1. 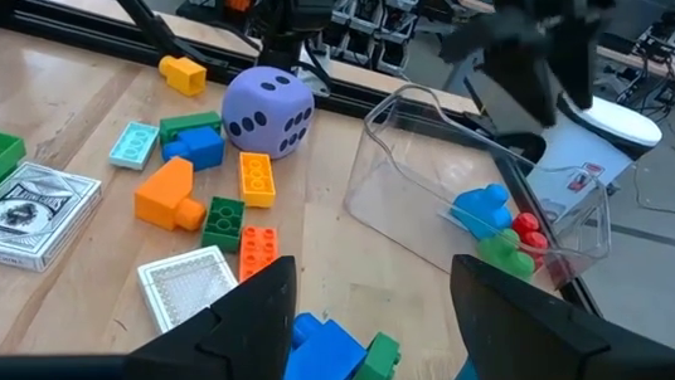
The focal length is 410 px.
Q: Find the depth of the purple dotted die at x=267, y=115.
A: ~43.8 centimeters
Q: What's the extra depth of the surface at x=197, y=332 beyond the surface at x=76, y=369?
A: ~2.9 centimeters
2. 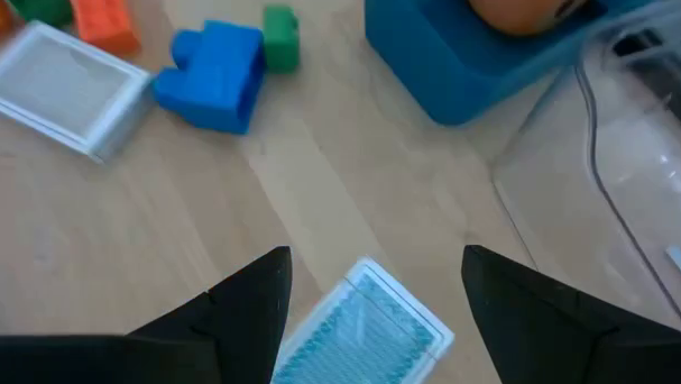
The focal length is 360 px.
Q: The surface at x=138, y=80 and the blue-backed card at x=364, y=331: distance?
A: ~21.2 centimeters
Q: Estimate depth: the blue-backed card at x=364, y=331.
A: ~20.9 centimeters
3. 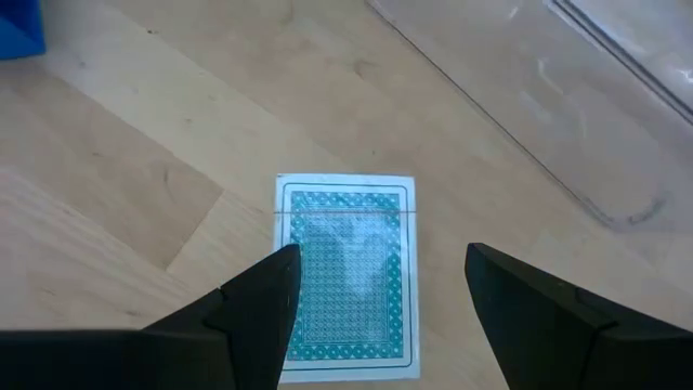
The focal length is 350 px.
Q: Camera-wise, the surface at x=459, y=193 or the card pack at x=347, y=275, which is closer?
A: The card pack at x=347, y=275
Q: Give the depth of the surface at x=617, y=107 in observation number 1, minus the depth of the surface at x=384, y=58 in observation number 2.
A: 165.3 centimeters
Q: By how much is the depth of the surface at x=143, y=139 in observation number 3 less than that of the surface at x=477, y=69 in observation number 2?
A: 10.3 centimeters
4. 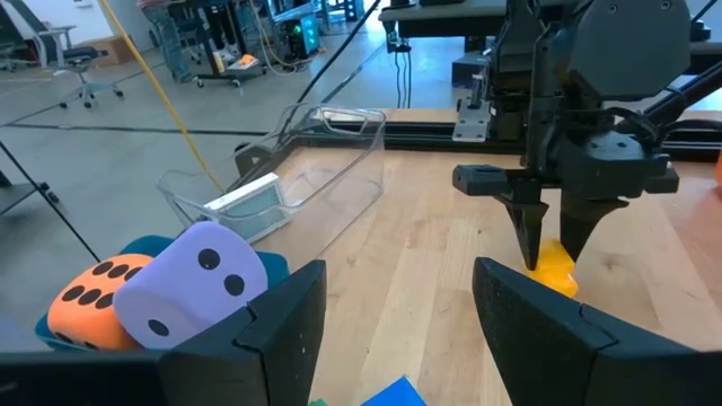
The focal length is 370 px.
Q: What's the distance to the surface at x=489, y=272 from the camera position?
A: ~9.4 centimeters
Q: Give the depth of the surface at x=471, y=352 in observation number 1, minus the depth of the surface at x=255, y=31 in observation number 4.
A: -428.5 centimeters
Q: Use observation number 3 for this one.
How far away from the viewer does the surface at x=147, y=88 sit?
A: ~18.3 centimeters
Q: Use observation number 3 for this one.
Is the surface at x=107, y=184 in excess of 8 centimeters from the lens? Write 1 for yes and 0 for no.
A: 1
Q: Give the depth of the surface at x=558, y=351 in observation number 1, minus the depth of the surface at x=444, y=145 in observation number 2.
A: -19.5 centimeters
